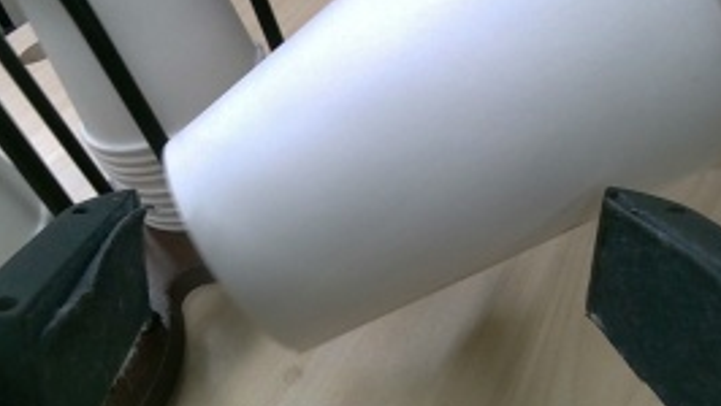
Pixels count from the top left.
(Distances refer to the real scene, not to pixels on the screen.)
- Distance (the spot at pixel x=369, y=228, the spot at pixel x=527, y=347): 9.0 centimeters
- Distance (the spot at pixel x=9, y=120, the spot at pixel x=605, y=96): 13.1 centimeters
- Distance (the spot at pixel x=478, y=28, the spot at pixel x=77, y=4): 10.7 centimeters
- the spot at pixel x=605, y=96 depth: 10.2 centimeters
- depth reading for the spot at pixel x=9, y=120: 13.5 centimeters
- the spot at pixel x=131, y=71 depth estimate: 17.9 centimeters
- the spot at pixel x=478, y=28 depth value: 10.1 centimeters
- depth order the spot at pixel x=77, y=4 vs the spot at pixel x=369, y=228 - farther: the spot at pixel x=77, y=4
